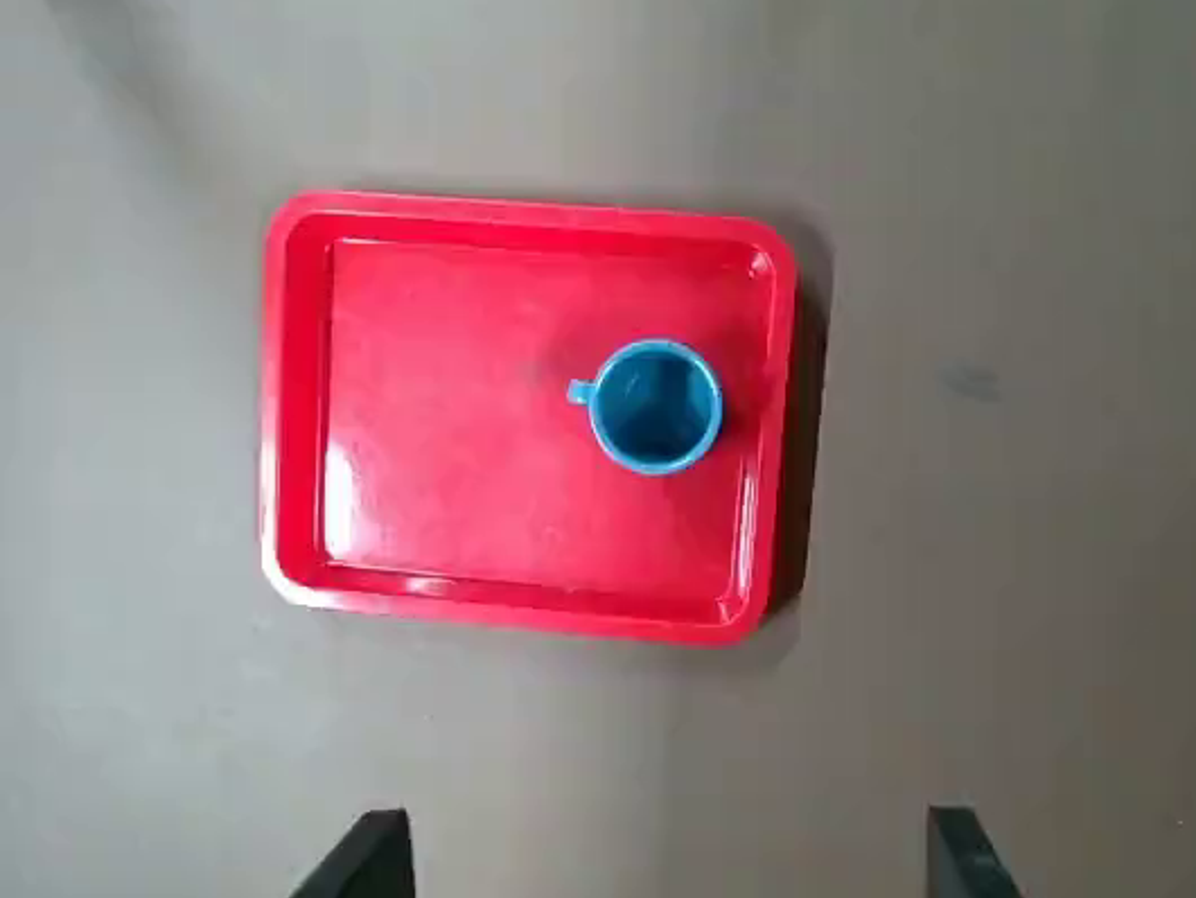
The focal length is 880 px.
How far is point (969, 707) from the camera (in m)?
0.579
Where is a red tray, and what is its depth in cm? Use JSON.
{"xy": [438, 483], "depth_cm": 58.4}
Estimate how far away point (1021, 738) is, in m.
0.579
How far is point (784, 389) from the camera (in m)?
0.531
